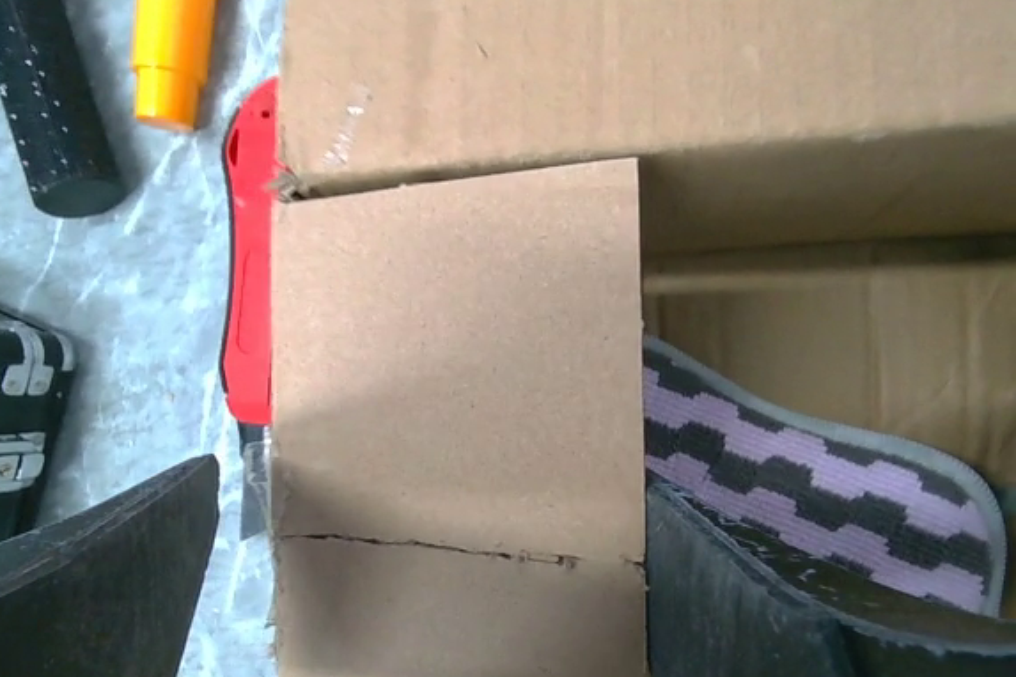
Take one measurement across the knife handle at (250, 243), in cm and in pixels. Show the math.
Real size ≈ 13.7 cm
Opposite edges: (249, 424), (252, 93)
Size in the image = √((252 − 249)² + (424 − 93)²) = 331 px
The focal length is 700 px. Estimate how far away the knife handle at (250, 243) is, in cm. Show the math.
Distance = focal length × real size ÷ size in the image = 700 × 13.7 ÷ 331 = 29.0 cm
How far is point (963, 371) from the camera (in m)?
0.20
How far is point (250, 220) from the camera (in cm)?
28.3
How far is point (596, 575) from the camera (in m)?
0.13
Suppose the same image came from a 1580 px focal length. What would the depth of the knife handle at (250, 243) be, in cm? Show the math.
Distance = focal length × real size ÷ size in the image = 1580 × 13.7 ÷ 331 = 65.4 cm
